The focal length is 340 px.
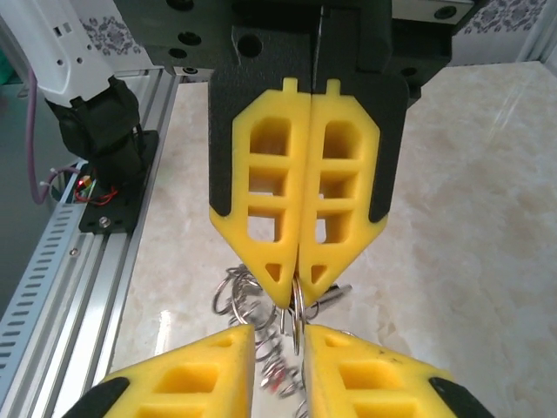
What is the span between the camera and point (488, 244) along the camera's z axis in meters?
0.40

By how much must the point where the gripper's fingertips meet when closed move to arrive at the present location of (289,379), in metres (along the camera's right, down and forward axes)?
(0.009, 0.119, 0.222)

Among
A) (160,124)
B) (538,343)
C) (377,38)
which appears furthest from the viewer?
(160,124)

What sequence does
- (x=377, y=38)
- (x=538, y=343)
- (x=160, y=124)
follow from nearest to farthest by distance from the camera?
(x=377, y=38), (x=538, y=343), (x=160, y=124)

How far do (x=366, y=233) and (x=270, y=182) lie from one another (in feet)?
0.11

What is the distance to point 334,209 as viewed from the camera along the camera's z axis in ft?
0.32

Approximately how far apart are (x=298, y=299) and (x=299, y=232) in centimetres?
2.0

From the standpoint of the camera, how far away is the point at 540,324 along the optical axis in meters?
0.34

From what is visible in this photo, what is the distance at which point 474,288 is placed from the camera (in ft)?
1.20

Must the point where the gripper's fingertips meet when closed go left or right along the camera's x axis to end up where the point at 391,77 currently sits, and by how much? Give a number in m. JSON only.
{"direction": "right", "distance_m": 0.029}

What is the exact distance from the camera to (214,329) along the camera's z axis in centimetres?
34.9

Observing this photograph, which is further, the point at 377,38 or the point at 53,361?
the point at 53,361

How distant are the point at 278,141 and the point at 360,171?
0.081 ft

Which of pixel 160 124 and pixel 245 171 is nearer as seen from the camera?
pixel 245 171

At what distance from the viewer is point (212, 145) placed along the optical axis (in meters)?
0.09

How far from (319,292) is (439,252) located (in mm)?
344

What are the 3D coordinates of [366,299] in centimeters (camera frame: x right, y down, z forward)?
(9.4, 9.2, 36.4)

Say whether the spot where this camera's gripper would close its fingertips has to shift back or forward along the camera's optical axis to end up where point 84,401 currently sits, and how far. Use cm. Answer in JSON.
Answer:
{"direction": "back", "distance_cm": 3.6}

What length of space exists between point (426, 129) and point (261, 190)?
1.677 ft

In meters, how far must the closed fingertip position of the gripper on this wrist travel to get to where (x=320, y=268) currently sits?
0.02

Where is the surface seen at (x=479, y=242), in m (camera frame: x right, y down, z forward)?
(0.240, 0.036, 0.405)

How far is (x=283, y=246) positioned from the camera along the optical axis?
9.8 cm

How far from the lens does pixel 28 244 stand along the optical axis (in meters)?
0.43

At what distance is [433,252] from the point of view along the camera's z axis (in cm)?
39.7

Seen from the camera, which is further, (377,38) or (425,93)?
(425,93)

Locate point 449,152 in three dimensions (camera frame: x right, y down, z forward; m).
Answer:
(0.254, -0.089, 0.506)

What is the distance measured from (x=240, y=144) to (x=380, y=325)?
310 mm
